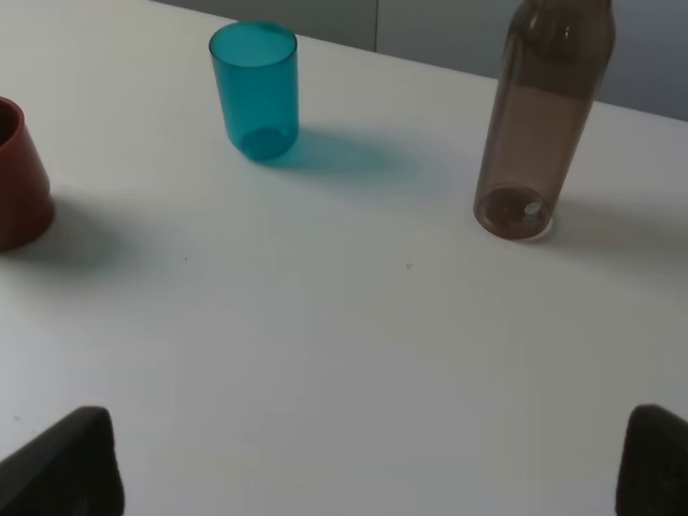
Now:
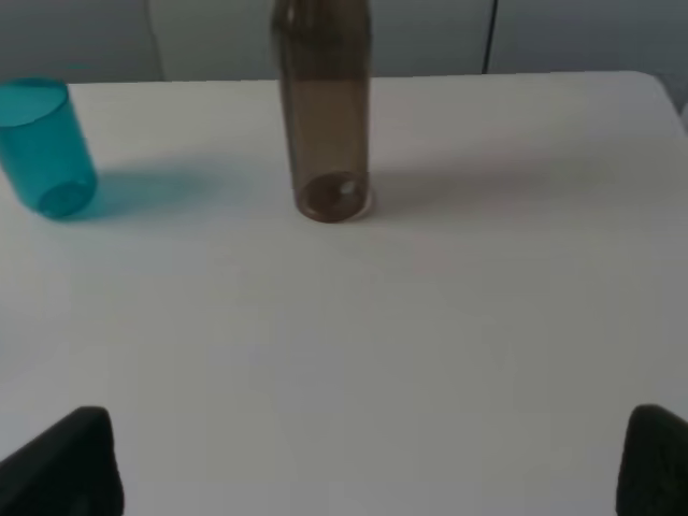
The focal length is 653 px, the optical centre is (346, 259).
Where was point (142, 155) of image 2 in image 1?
[342, 120]
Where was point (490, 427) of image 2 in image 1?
[610, 496]
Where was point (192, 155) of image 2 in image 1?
[387, 133]
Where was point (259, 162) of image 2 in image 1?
[448, 157]
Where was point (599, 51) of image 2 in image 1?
out of view
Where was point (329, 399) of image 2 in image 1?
[452, 408]
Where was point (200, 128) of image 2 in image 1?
[402, 108]
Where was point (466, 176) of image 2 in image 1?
[660, 230]
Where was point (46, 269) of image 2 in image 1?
[232, 201]
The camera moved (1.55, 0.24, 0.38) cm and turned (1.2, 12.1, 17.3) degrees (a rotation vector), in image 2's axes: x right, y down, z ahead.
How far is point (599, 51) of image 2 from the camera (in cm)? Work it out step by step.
Same point in image 1: out of view, so can't triangulate
Depth by eye ≈ 73.5 cm
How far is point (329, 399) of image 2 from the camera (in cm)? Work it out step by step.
Same point in image 1: (452, 408)
Lens distortion: small
Corrected for the turn = (452, 408) rotated by (-1.2, -12.1, -17.3) degrees = (356, 402)
Parallax in x = 356 − 329 = 27 px
Pixels from centre = 356 − 346 = 10 px
Depth = (focal length × move right − pixels from centre × move ahead) / parallax = (653 × 1.55 − 10 × 0.38) / 27 = (1012.15 − 3.8) / 27 = 1008.35 / 27 = 37.3 cm
